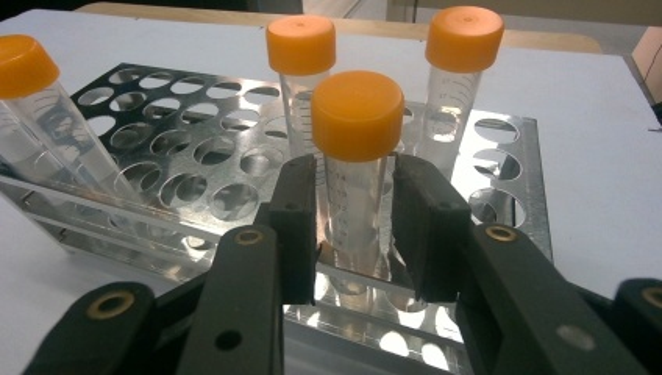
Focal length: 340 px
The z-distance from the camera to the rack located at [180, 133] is 16 cm.
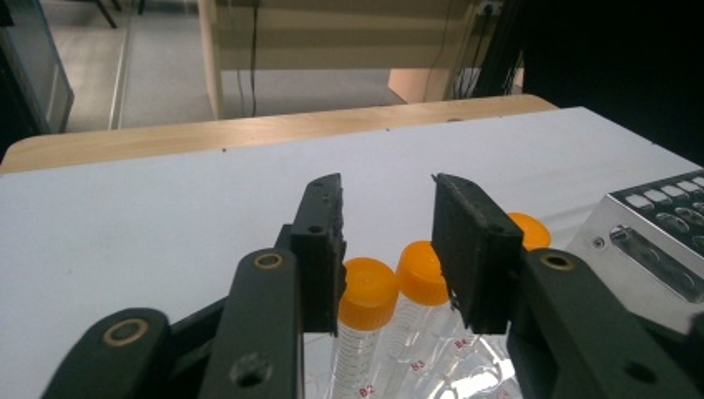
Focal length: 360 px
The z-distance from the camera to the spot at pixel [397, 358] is 14 cm.
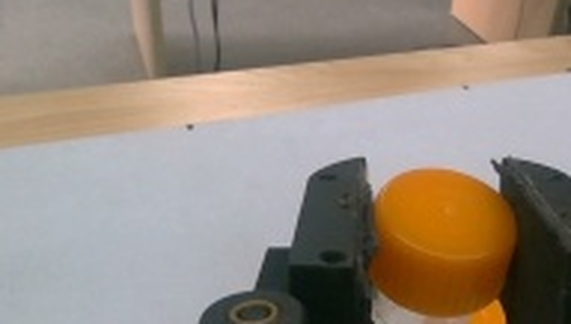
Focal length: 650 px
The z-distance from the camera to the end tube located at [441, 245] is 9 cm.
